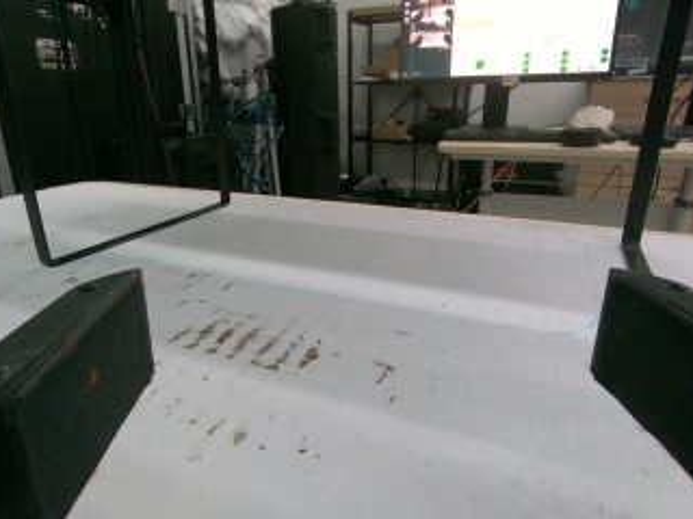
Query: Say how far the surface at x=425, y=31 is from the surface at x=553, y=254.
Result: 136 cm
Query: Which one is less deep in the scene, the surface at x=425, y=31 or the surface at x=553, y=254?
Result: the surface at x=553, y=254
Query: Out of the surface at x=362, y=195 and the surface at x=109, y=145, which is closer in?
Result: the surface at x=109, y=145
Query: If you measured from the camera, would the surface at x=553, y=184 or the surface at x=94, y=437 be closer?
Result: the surface at x=94, y=437
